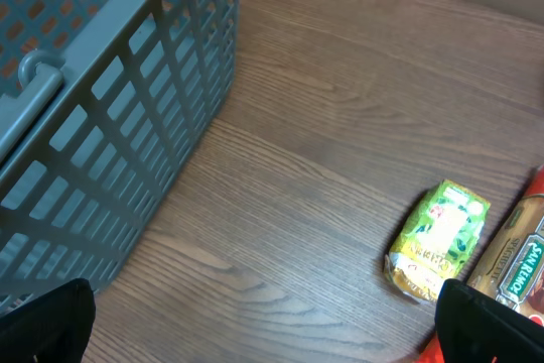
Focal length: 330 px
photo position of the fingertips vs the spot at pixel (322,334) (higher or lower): higher
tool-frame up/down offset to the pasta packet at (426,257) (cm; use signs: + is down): 15.1
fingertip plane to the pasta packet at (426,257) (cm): 20.4
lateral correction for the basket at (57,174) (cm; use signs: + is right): -11.7
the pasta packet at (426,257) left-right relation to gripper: right
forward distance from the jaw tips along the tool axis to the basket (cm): 10.1
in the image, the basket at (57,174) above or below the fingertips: above
